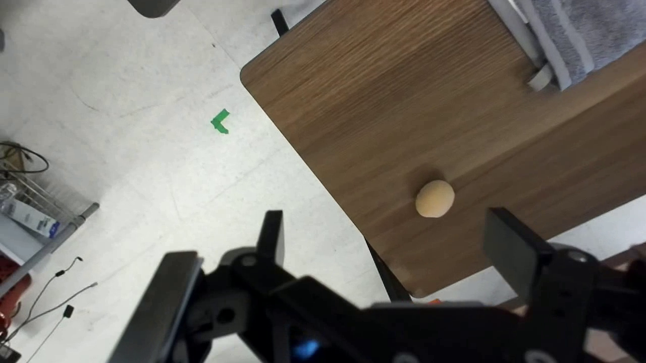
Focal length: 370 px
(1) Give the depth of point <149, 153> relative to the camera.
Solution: Roughly 128.5 cm.
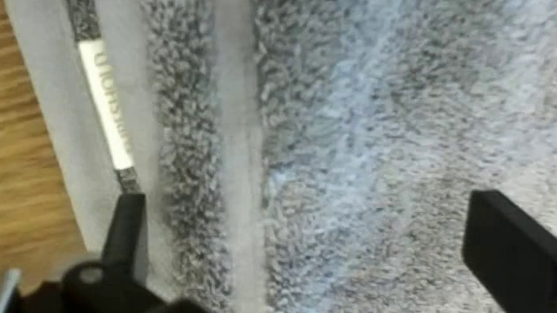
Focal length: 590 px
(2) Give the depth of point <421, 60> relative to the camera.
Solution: Roughly 17.6 cm.
